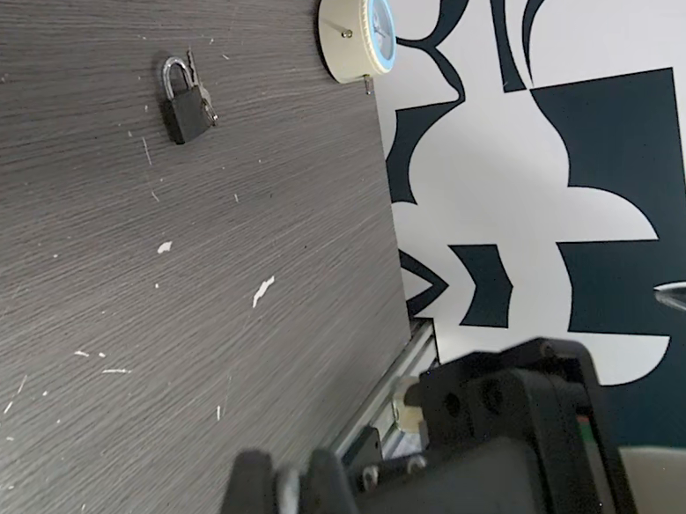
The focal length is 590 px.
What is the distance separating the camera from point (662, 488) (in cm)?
13.6

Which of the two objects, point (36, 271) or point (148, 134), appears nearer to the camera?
point (36, 271)

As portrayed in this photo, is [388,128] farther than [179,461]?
Yes

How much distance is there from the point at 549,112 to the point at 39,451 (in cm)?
58.4

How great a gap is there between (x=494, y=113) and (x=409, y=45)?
0.415 feet

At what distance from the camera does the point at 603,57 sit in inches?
24.86

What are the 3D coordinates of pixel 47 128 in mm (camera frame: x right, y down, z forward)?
(-152, -62, 282)

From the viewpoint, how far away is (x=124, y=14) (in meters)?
0.328

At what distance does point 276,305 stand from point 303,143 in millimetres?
138

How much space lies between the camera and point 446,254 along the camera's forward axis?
0.765 metres

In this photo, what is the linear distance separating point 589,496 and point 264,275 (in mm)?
343

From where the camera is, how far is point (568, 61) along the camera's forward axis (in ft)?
2.117

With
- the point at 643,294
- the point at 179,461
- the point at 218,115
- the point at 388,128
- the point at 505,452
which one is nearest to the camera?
the point at 505,452

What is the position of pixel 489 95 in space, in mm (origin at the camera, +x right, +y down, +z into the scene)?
(166, -179, 687)

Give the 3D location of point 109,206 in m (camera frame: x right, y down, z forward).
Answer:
(-0.132, -0.028, 0.321)

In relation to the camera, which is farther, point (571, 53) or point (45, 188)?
point (571, 53)

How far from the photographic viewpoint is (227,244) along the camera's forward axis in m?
0.420

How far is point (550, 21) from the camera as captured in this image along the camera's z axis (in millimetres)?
640

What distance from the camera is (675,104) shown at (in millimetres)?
619

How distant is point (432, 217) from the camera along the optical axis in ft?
2.484

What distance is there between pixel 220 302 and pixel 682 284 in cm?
50.3

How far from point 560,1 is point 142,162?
499mm

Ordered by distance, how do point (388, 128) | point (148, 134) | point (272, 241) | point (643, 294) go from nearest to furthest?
point (148, 134), point (272, 241), point (643, 294), point (388, 128)
